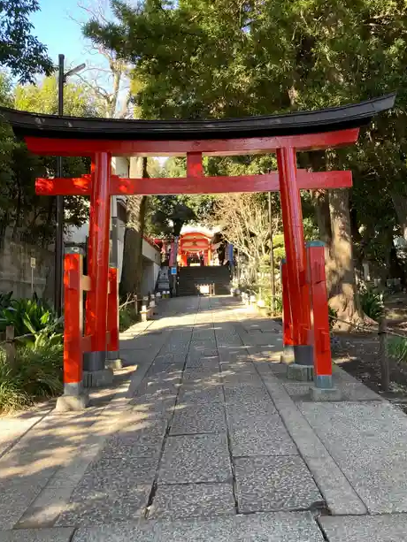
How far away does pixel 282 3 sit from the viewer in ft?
34.5

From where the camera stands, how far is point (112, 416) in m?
5.79

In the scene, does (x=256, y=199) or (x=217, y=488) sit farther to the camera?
(x=256, y=199)

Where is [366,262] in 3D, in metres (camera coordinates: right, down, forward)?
(11.02, -0.60, 31.81)

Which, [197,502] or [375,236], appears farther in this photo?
[375,236]

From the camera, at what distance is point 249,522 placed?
10.6ft

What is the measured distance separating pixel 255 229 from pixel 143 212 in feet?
30.6

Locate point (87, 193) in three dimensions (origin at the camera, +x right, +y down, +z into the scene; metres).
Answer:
(-1.98, -1.32, 8.04)

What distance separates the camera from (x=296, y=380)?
289 inches

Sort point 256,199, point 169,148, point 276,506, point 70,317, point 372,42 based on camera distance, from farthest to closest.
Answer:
point 256,199, point 372,42, point 169,148, point 70,317, point 276,506

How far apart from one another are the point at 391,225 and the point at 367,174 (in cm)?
890

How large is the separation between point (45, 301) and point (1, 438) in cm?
630

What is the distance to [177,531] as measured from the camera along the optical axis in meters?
3.14

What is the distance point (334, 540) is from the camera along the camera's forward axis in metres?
2.97

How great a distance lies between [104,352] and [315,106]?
698cm

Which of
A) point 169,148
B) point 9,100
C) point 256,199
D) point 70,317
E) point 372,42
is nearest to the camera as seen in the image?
point 70,317

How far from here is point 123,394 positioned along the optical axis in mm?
6849

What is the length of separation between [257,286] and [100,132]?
1570 centimetres

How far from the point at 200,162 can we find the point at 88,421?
445 cm

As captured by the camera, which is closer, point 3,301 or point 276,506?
point 276,506

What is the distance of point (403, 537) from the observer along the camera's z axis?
118 inches

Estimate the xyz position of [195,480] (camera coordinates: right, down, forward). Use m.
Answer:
(-0.06, 1.71, 3.92)

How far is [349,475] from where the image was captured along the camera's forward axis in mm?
3905
